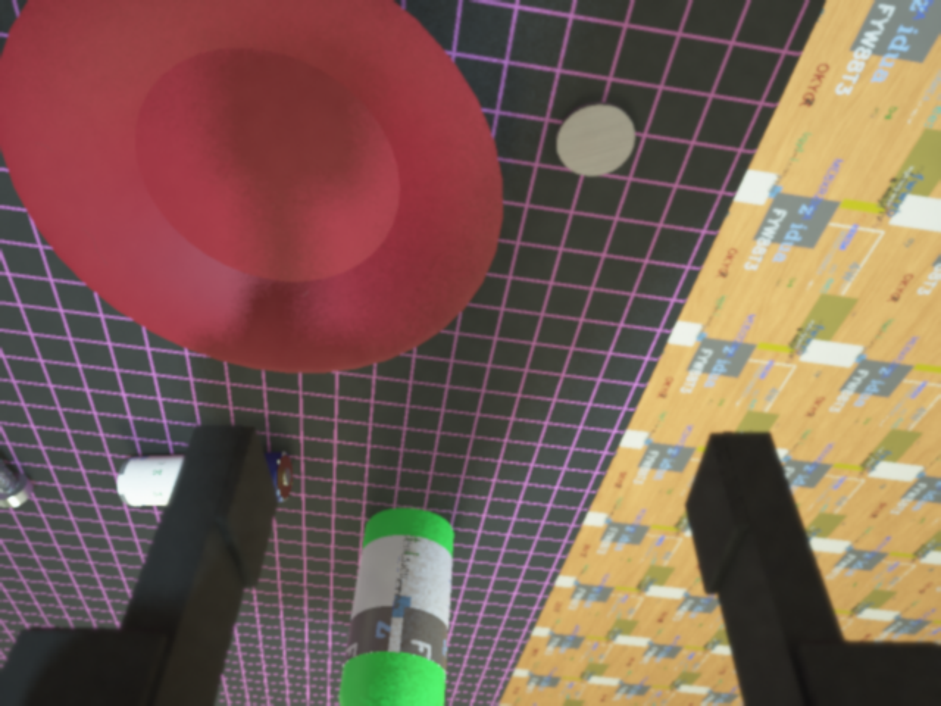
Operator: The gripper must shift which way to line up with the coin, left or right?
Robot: Right
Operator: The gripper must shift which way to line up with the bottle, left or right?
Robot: Left
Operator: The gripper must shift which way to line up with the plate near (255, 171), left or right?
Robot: Left
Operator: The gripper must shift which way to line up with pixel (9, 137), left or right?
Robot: Left
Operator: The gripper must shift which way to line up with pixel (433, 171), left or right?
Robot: Left
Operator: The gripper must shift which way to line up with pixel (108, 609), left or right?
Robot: Left
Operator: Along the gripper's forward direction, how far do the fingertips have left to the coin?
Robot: 12.1 cm
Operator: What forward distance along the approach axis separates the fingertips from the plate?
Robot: 12.0 cm
